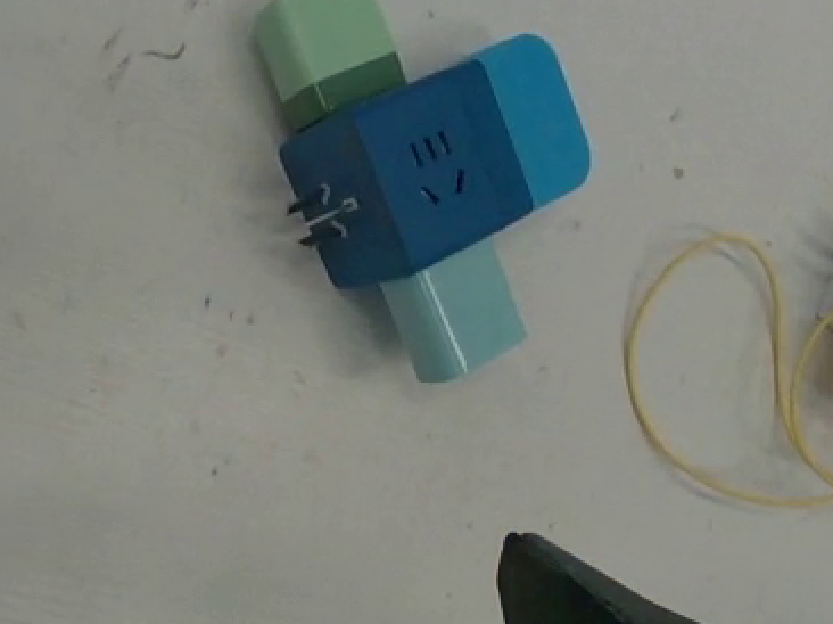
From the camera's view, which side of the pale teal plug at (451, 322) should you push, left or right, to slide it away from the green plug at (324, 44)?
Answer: left
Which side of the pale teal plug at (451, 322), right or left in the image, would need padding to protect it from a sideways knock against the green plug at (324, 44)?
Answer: left
